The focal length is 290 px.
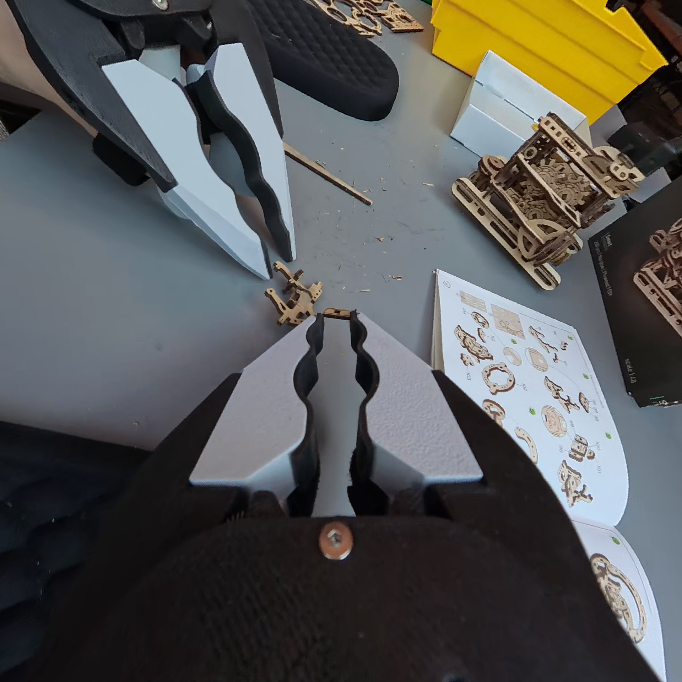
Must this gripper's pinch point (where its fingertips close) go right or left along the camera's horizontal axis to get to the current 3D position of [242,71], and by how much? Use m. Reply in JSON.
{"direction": "left", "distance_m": 0.046}

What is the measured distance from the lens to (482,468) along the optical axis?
6.6 centimetres

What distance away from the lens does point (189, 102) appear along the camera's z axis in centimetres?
12.3

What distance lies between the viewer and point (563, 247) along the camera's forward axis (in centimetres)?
21.9

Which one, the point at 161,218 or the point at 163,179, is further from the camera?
the point at 161,218

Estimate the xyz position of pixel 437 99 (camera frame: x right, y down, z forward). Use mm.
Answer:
(119, -297, 353)

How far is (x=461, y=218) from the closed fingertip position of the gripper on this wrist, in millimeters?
193

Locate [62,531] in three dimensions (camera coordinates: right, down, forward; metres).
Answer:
(-0.093, 0.063, 0.095)

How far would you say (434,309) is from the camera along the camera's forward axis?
21.4cm

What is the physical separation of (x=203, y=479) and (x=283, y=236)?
14.5cm

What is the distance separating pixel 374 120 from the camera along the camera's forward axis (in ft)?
0.94

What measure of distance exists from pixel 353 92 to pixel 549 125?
0.17m

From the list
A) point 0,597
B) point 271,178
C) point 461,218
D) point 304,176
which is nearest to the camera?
point 0,597

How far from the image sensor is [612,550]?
0.17 m

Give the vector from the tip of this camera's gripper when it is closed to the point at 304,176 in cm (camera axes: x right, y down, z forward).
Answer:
(-2.7, -11.7, 7.3)

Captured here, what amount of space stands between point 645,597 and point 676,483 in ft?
0.37

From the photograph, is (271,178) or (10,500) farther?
(271,178)

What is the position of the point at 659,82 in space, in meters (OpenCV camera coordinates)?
(1.911, -1.550, 1.717)

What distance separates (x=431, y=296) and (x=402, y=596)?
198 mm

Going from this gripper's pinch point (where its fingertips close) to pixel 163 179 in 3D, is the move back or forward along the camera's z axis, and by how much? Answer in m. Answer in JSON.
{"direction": "back", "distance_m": 0.033}

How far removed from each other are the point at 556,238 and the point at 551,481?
0.18 metres

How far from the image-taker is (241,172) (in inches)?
7.12

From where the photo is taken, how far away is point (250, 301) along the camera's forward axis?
0.17m

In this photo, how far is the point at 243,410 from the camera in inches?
3.19

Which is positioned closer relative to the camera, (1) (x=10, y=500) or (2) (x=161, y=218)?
(1) (x=10, y=500)

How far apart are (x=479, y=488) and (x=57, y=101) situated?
0.23 m

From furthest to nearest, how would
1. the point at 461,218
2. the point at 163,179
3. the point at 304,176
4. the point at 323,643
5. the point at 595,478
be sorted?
the point at 461,218 → the point at 304,176 → the point at 595,478 → the point at 163,179 → the point at 323,643
